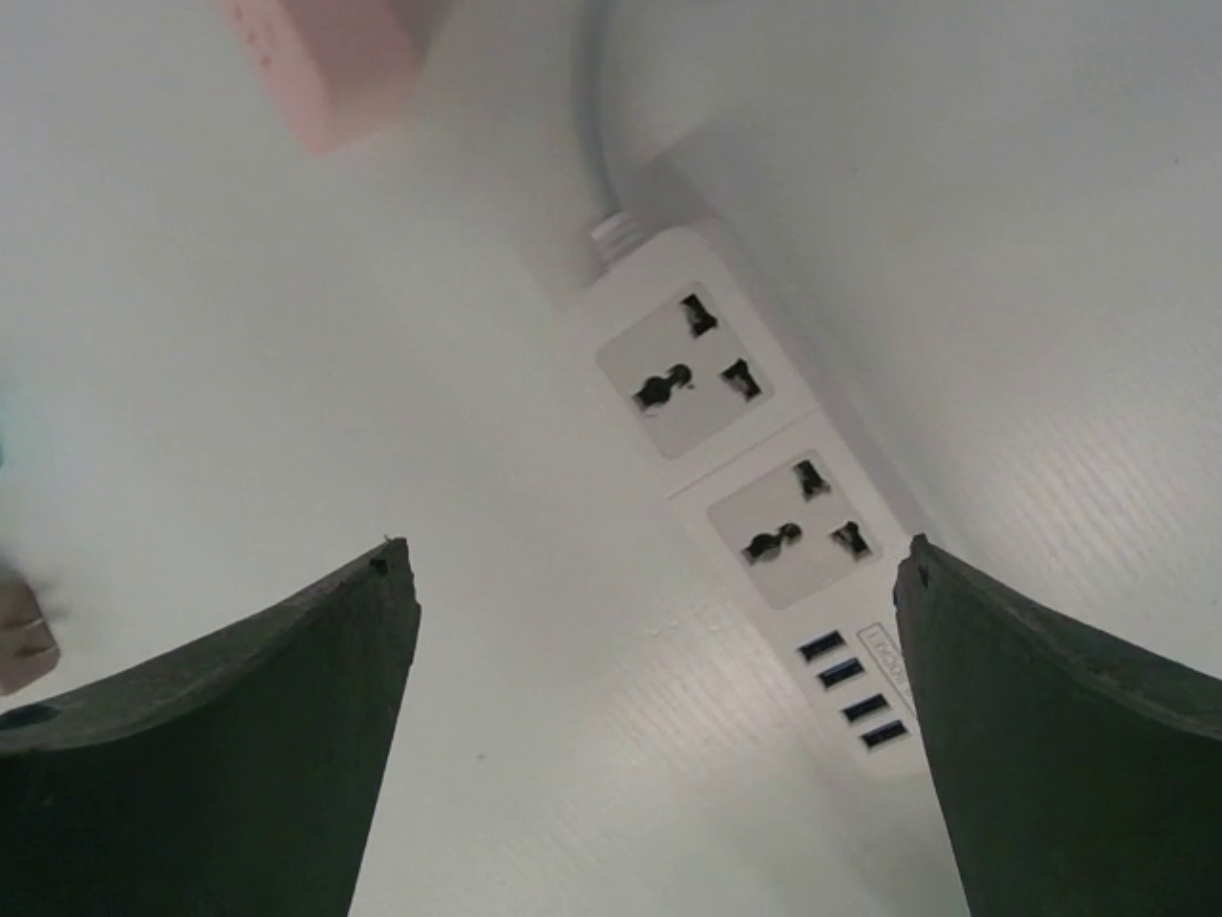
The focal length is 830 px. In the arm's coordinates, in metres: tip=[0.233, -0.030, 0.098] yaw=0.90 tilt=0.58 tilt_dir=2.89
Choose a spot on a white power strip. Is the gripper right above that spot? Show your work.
White power strip: pixel (785, 491)
Going straight down, the gripper lands at: (723, 437)
Offset right in the picture ≈ 0.016 m
Offset up in the picture ≈ -0.013 m
Picture right, in the arm's axes = (cos(yaw), sin(yaw)) = (cos(0.90), sin(0.90)) = (0.622, 0.783)
Picture up, in the arm's axes = (-sin(yaw), cos(yaw)) = (-0.783, 0.622)
Move = offset right × picture right + offset up × picture up = 0.016 × (0.622, 0.783) + (-0.013) × (-0.783, 0.622) = (0.020, 0.004) m
Target = tip + move = (0.233, -0.030) + (0.020, 0.004) = (0.253, -0.026) m
Distance to move = √(0.020² + 0.004²) = 0.02040 m
Lined up (within 0.02 m)? 0.02040 ≥ 0.02, so no
